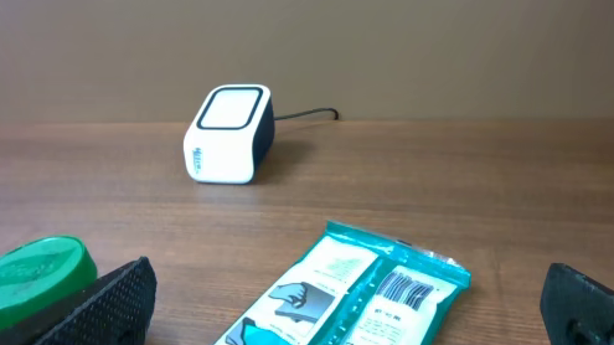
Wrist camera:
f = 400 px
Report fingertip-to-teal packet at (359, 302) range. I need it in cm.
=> 21.7cm
